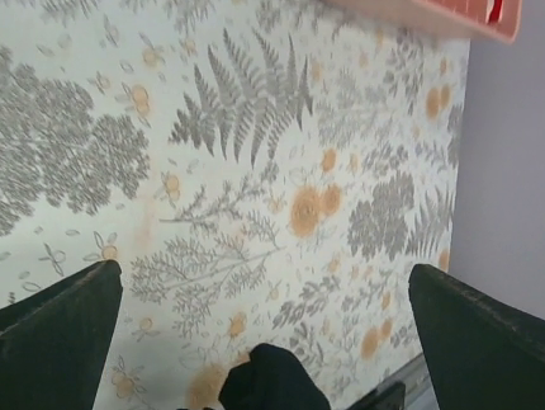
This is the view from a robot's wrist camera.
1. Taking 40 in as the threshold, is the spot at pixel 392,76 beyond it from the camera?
No
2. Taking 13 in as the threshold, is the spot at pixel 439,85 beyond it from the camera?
Yes
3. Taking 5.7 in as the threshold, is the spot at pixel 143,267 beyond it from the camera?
Yes
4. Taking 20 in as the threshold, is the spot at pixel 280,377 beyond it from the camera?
No
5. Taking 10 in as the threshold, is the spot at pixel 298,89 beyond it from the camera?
Yes
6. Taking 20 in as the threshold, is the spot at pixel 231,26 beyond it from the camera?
No
